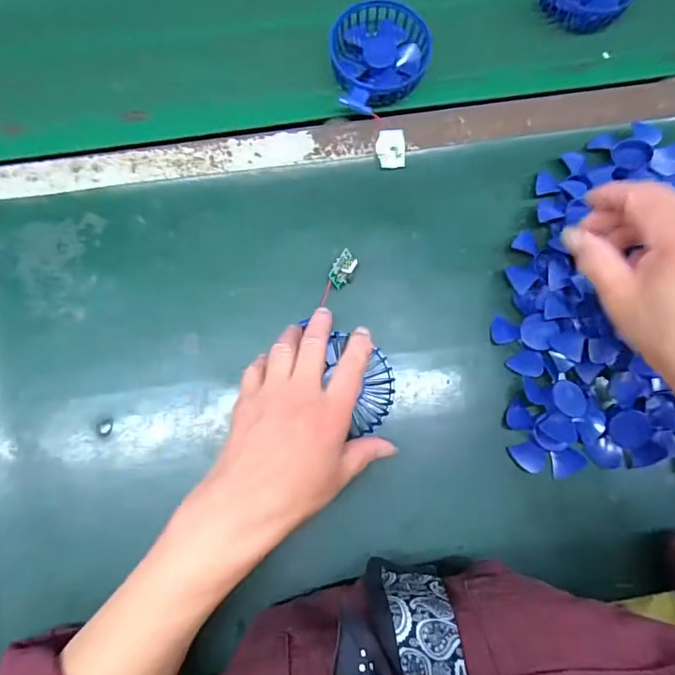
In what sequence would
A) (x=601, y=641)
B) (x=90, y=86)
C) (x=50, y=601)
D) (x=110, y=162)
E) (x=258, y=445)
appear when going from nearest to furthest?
(x=601, y=641) → (x=258, y=445) → (x=50, y=601) → (x=110, y=162) → (x=90, y=86)

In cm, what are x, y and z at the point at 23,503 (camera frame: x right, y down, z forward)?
(-24.6, 13.0, 36.8)

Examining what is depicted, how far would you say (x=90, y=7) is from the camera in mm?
736

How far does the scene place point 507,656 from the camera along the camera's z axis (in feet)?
0.74

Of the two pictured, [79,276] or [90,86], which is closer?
[79,276]

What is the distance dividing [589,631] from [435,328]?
237mm

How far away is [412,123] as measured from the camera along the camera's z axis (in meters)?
0.42

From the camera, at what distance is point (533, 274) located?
1.305 feet

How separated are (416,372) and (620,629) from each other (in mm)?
215

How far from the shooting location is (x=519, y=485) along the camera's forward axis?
15.25 inches

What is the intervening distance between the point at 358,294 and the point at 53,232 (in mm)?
265

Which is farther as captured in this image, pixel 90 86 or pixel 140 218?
pixel 90 86

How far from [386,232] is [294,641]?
310 millimetres

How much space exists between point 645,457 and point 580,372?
0.277 ft

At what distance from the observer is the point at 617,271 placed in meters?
0.28

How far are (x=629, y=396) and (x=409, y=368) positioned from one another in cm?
18.0

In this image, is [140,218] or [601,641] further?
[140,218]

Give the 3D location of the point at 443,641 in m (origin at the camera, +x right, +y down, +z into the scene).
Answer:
(0.054, 0.154, 0.239)

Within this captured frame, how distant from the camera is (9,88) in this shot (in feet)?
2.28

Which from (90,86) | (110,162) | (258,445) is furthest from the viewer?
(90,86)

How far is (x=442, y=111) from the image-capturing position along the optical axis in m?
0.43

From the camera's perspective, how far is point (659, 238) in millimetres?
260

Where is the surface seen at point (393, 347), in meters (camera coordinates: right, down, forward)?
(0.048, 0.008, 0.405)
